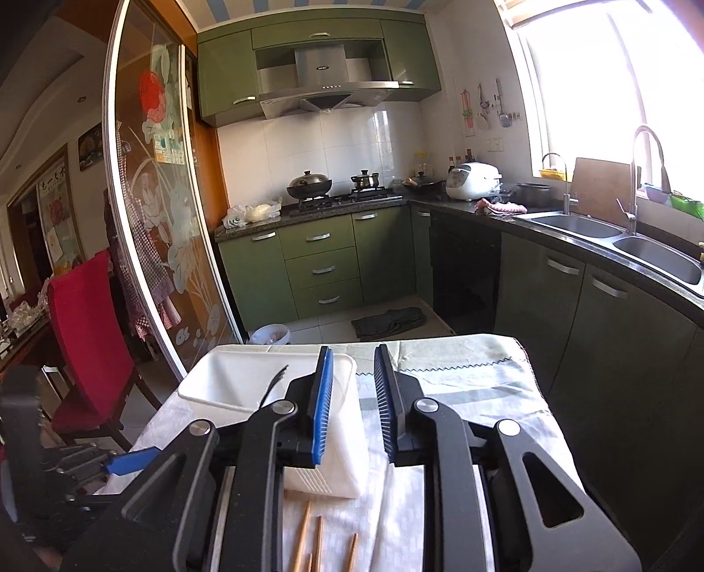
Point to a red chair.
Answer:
(88, 335)

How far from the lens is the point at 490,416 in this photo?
0.276 meters

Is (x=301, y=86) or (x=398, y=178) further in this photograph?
(x=398, y=178)

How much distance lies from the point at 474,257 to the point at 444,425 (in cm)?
117.5

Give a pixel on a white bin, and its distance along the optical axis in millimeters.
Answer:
[271,335], 1613 millimeters

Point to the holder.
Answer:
[247, 383]

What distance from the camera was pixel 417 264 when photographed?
70.74 inches

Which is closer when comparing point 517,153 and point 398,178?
point 517,153

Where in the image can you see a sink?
(616, 237)

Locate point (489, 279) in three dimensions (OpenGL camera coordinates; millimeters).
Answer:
(586, 46, -1029)

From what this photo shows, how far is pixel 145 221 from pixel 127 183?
0.173m

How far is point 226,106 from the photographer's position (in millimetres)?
1337

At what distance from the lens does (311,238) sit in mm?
1646

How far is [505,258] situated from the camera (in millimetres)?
894

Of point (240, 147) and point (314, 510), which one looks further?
point (240, 147)

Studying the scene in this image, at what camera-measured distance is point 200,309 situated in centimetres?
119.5

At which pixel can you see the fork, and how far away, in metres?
[272,384], 0.207 metres

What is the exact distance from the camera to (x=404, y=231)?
174.1cm

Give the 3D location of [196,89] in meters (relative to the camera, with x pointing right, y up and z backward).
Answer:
(-1.055, 1.375, -1.246)

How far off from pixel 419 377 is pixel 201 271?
4.340 feet

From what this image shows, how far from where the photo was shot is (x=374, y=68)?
162.2 centimetres

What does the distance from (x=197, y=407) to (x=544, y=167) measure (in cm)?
175.1
